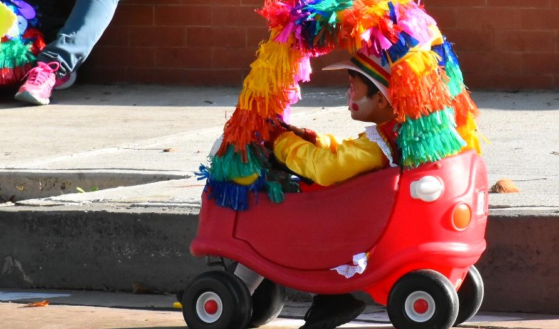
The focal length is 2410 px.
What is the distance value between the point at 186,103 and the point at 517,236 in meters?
10.1

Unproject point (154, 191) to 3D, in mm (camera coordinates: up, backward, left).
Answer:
(-138, -12485, 649)

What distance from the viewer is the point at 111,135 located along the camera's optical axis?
1701cm

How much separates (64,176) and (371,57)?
497 centimetres

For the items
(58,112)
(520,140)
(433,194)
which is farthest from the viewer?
(58,112)

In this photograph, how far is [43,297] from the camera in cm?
1151

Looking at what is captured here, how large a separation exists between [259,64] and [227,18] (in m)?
12.0

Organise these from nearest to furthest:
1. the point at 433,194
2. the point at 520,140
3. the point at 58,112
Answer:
1. the point at 433,194
2. the point at 520,140
3. the point at 58,112

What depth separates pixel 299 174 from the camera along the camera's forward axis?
929 cm

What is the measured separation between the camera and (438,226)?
8842 mm

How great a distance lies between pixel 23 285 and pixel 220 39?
31.6 feet

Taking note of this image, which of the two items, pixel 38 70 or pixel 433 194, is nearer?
pixel 433 194

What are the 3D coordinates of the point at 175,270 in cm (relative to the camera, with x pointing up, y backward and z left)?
(-49, -1125, 49)

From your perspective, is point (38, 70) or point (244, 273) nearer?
point (244, 273)

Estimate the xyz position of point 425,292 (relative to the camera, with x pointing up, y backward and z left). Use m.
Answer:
(-0.47, -8.74, -0.53)

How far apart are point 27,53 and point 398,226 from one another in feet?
38.6

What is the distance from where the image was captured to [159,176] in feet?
44.1

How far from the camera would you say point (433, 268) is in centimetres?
891

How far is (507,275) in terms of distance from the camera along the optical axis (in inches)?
400

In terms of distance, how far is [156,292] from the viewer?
1141 centimetres

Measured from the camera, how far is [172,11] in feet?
70.9

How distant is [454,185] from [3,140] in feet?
27.9
